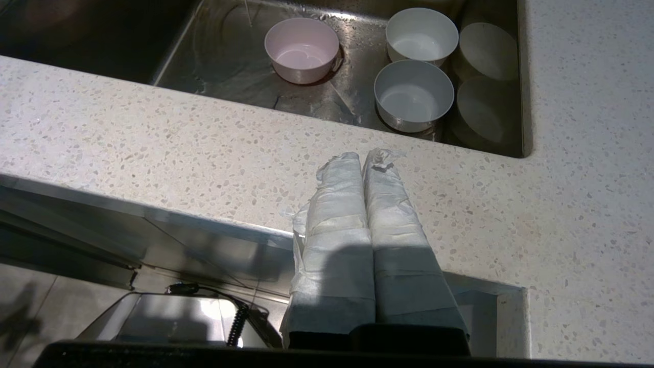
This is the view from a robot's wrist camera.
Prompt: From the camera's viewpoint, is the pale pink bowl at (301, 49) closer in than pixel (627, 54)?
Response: no

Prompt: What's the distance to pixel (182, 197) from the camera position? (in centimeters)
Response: 22.8 cm

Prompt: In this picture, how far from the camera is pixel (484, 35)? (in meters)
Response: 0.503 m

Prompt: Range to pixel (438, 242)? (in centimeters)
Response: 22.6 cm

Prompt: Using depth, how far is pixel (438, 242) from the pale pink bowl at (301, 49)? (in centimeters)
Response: 45.5 cm

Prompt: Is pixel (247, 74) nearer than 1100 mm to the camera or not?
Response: yes

